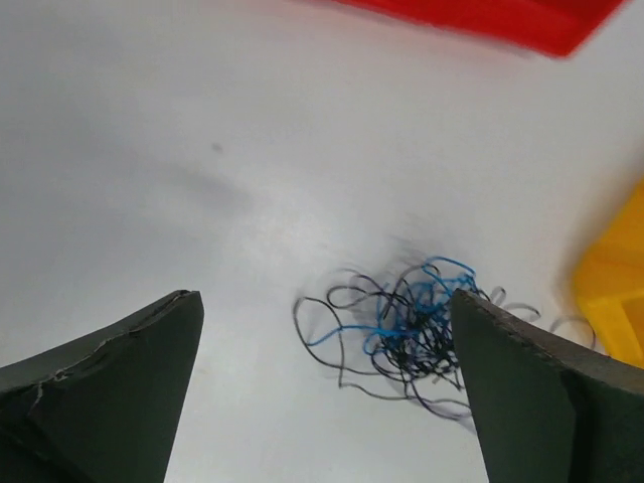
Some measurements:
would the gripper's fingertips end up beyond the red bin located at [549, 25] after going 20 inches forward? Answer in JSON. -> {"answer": true}
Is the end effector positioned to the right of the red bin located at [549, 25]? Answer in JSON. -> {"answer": false}
